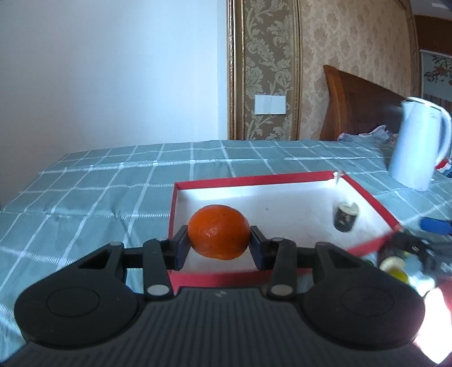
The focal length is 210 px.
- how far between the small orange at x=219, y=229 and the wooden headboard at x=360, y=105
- around 143 centimetres
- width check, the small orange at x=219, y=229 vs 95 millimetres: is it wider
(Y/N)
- N
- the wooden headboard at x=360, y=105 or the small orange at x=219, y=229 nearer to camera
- the small orange
